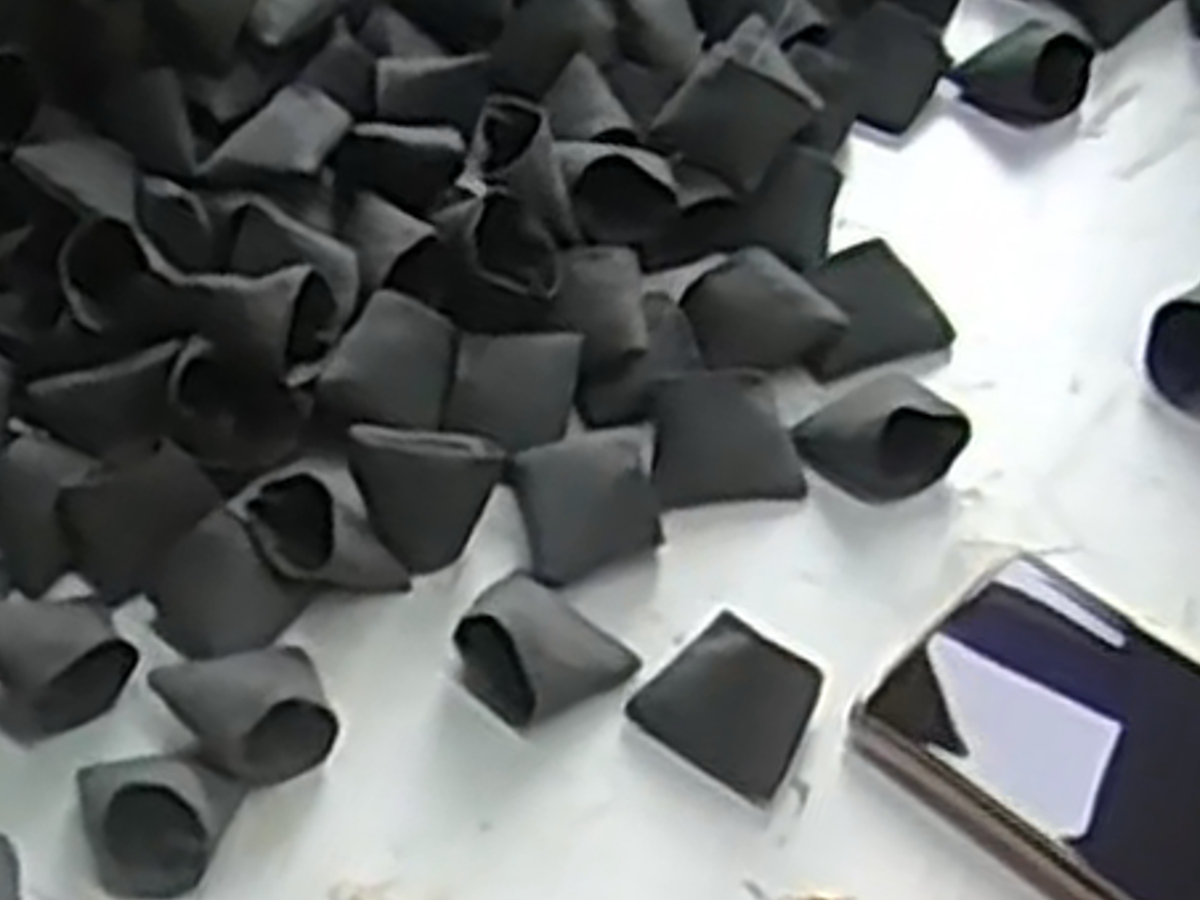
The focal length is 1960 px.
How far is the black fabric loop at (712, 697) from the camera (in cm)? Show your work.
Edge pixels: (636, 689), (786, 782)
True size ≈ 4.5 cm
Apparent size = √((786 - 636)² + (782 - 689)²) = 176 px
Distance from the camera = focal length × true size / apparent size = 1960 × 4.5 / 176 = 50.1 cm
